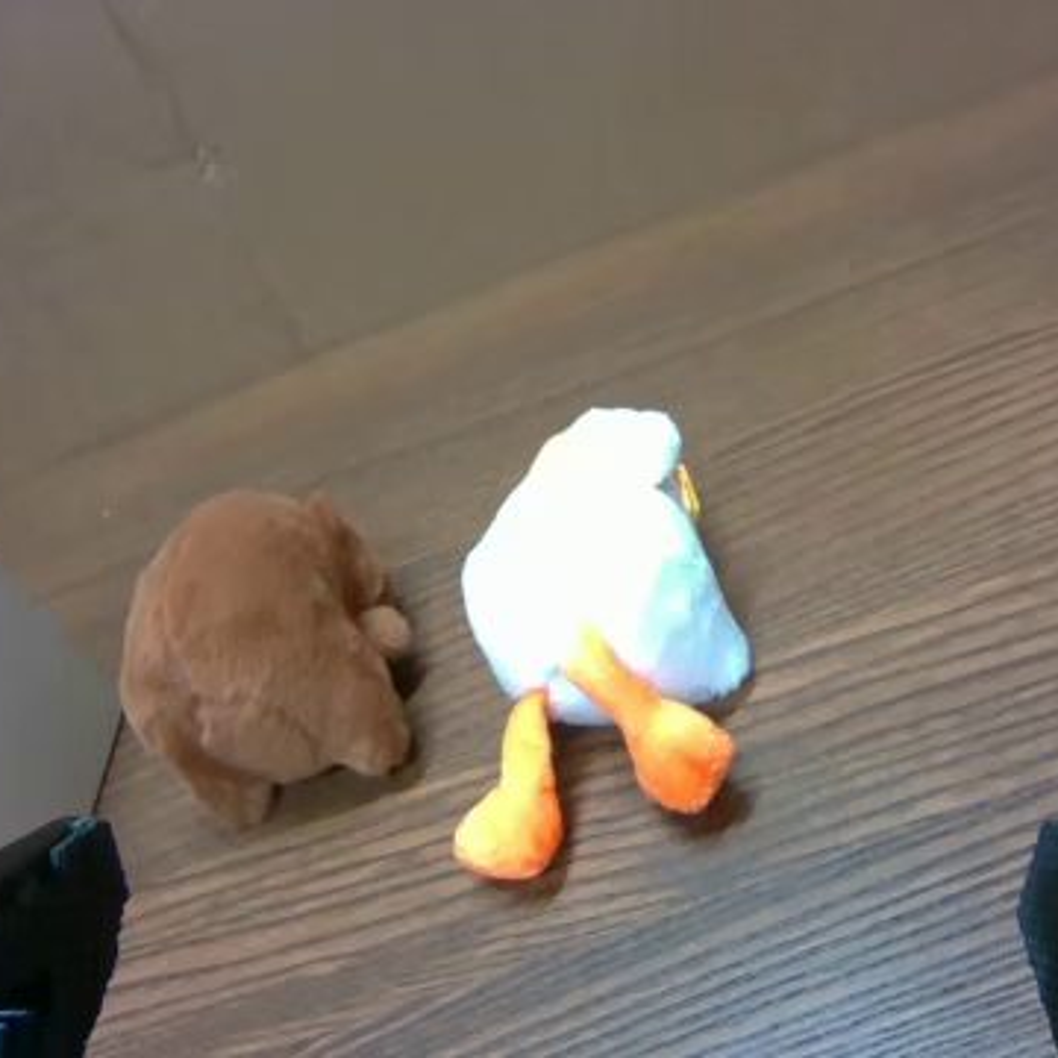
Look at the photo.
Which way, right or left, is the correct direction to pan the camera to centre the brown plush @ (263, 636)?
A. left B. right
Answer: A. left
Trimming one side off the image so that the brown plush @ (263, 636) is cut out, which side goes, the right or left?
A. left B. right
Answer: A. left
